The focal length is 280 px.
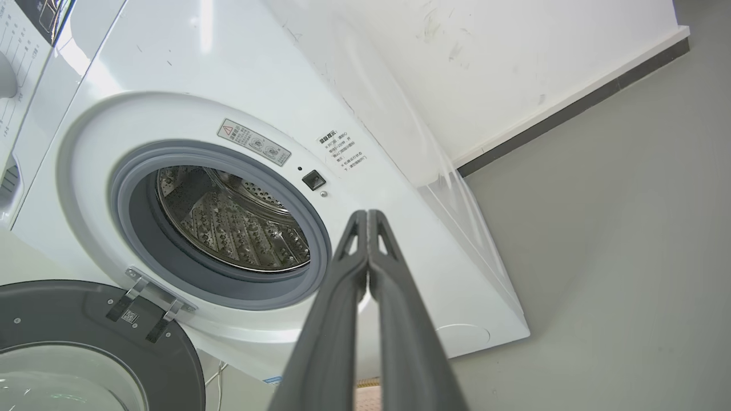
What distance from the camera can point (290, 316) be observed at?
0.540m

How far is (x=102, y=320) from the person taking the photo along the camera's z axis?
0.444 metres

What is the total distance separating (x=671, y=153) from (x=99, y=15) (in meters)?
0.947

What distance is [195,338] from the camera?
587 millimetres

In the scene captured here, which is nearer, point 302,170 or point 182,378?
point 302,170

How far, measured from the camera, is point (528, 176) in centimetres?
77.7

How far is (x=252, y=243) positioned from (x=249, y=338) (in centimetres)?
27.6

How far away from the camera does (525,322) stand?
48.4cm

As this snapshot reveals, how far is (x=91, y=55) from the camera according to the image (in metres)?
0.271

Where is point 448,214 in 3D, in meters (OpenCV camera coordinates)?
(0.124, 0.017, 0.408)

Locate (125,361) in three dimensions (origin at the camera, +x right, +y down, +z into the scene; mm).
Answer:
(-399, 267, 451)

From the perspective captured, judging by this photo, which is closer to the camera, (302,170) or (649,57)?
(302,170)

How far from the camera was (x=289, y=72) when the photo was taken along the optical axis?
26.3 centimetres

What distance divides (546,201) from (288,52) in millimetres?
688

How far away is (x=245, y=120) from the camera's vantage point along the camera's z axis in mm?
313

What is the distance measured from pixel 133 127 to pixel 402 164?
0.326 m

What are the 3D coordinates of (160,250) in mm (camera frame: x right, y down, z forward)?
(-362, 86, 492)

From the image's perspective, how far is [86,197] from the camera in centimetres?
40.6

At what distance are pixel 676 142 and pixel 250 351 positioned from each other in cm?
101.1

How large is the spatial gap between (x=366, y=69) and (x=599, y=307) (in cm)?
56.4

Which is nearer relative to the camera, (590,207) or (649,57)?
(590,207)

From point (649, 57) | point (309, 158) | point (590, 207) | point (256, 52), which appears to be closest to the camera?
point (256, 52)

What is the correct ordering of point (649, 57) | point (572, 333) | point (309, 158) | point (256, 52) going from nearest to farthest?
point (256, 52) → point (309, 158) → point (572, 333) → point (649, 57)
